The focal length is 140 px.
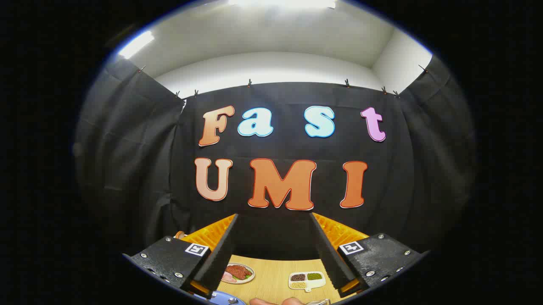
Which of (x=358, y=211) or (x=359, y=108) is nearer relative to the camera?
(x=358, y=211)

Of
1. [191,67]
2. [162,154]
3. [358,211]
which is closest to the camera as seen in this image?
[358,211]

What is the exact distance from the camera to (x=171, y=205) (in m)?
0.777

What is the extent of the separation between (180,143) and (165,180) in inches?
13.15

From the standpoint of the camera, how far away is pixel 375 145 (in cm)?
64.4

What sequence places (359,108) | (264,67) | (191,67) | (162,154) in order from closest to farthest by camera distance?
(359,108)
(162,154)
(264,67)
(191,67)

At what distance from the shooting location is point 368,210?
2.006ft

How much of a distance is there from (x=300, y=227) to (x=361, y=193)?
0.398 meters

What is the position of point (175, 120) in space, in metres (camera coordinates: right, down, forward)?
(-0.764, -0.336, 0.833)

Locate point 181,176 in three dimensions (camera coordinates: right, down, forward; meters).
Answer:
(-0.660, 0.152, 0.812)

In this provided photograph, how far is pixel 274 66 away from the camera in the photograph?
86.9 cm

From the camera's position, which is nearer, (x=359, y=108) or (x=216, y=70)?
(x=359, y=108)

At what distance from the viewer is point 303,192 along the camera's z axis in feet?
2.240

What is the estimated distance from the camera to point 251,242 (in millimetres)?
699

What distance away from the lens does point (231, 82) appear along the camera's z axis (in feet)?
2.917

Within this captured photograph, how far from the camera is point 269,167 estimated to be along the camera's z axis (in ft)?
2.375

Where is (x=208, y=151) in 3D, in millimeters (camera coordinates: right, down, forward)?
(-415, -48, 802)

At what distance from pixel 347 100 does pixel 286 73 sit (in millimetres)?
493

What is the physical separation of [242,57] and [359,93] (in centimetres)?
105.8

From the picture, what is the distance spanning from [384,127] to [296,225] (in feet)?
2.785

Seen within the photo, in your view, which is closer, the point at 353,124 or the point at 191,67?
the point at 353,124

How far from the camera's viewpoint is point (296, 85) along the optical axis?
0.761 m

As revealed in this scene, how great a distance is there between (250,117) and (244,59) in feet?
2.485
